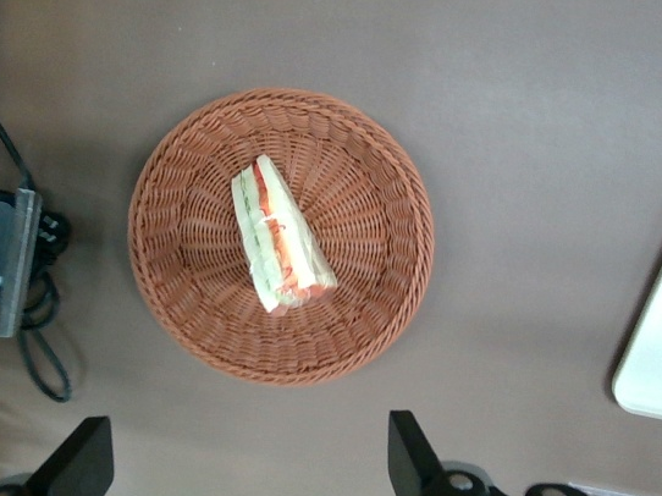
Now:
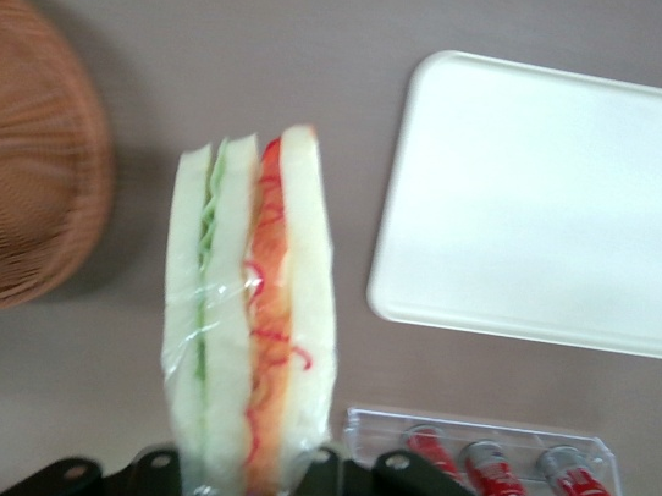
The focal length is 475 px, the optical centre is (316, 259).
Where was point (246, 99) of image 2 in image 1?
[536, 212]
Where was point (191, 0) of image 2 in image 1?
[506, 129]
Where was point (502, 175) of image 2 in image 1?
out of view
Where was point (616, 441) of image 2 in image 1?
out of view
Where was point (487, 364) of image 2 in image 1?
out of view
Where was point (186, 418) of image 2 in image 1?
moved
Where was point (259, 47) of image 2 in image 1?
[557, 170]
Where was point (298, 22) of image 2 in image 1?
[596, 152]
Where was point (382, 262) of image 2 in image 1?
[629, 357]
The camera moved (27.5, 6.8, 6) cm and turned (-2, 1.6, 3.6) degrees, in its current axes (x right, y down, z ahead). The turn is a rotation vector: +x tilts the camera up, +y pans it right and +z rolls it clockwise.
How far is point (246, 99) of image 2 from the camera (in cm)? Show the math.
In image 1: (536, 212)
Lens distortion: small
Corrected for the turn = (536, 212) rotated by (2, -1.6, -3.6) degrees = (517, 183)
Disparity in x = 517 - 246 = 271 px
Pixels from centre = 517 - 316 = 201 px
Depth = (focal length * move right - pixels from centre * move ahead) / disparity = (475 * 27.5 - 201 * 6) / 271 = (13062.5 - 1206) / 271 = 11856.5 / 271 = 43.8 cm
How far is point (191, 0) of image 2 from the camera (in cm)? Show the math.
In image 1: (506, 129)
Lens distortion: small
Corrected for the turn = (506, 129) rotated by (2, -1.6, -3.6) degrees = (484, 101)
Disparity in x = 484 - 191 = 293 px
Pixels from centre = 484 - 316 = 168 px
Depth = (focal length * move right - pixels from centre * move ahead) / disparity = (475 * 27.5 - 168 * 6) / 293 = (13062.5 - 1008) / 293 = 12054.5 / 293 = 41.1 cm
